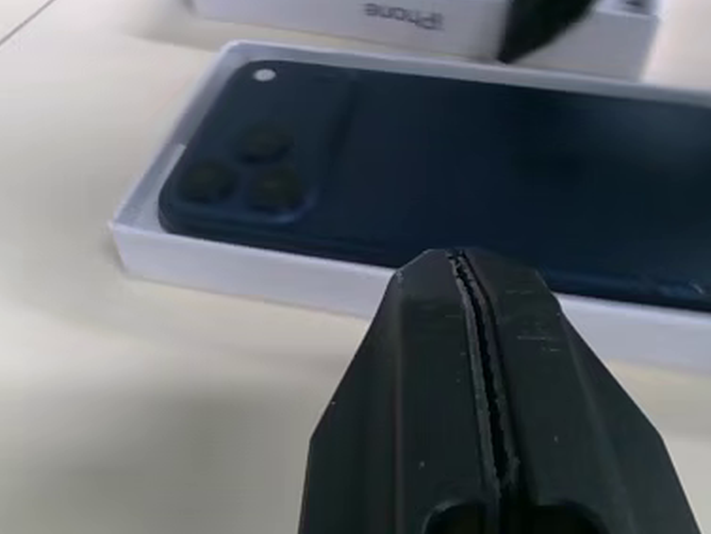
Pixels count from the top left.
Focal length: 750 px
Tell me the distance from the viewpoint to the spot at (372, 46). Approx. 0.282 metres
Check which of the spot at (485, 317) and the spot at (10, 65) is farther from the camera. The spot at (10, 65)
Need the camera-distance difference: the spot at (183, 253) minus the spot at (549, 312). Approx. 0.121 metres
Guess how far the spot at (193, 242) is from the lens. Approx. 0.190 metres
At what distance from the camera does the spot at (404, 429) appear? Approx. 0.063 metres
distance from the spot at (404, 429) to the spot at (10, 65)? Approx. 0.274 metres
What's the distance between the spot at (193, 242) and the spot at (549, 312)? Approx. 0.131 metres
